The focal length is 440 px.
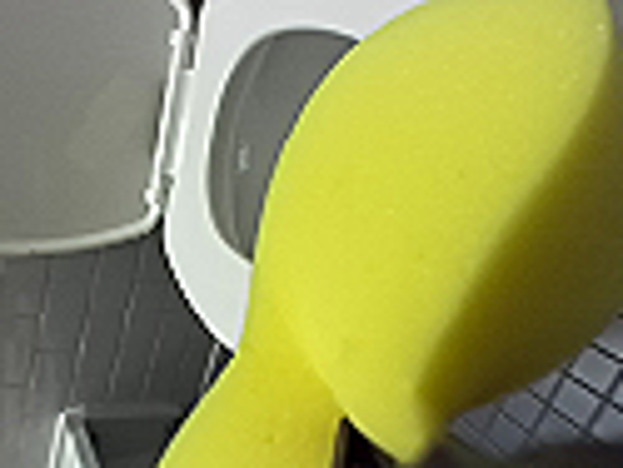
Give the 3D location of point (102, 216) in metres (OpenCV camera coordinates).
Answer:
(-0.252, -0.021, 0.520)

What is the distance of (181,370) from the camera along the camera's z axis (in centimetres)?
106.1

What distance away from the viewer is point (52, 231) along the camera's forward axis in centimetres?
49.6

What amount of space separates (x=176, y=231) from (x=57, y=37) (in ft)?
0.783

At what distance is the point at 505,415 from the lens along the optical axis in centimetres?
60.8

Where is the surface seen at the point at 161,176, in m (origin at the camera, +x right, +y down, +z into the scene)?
(-0.182, -0.070, 0.530)

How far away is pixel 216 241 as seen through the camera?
18.02 inches

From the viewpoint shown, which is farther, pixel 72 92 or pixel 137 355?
pixel 137 355

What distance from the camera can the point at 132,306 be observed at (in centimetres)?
92.1

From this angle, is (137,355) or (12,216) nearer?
(12,216)

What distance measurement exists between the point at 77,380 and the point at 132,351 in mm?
119

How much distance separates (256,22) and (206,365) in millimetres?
903

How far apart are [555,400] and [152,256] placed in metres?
0.753

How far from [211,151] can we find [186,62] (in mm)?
113

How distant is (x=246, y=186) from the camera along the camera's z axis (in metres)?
0.530

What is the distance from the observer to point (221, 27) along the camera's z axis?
457mm

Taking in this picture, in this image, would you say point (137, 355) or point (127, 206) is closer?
point (127, 206)

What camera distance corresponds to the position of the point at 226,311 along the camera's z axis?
0.407 metres

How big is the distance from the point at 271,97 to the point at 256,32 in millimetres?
90

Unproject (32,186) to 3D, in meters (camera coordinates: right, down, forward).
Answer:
(-0.311, -0.053, 0.480)

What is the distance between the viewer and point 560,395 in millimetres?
556
